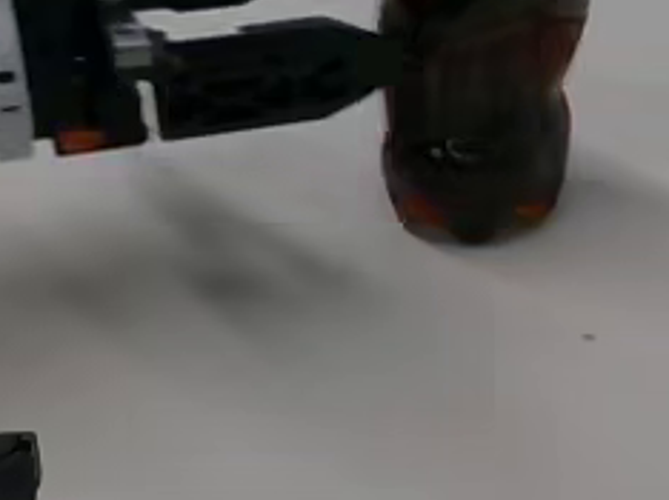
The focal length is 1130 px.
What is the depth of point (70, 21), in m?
0.304
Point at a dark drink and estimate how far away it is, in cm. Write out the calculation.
Pixel: (487, 15)
Endpoints: (387, 91), (561, 91)
Apparent size = 561 − 387 = 174 px
Physical size ≈ 5.3 cm
Depth = focal length × physical size ÷ apparent size = 1130 × 5.3 ÷ 174 = 34.4 cm
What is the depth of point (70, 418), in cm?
32.1
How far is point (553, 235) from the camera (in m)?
0.380
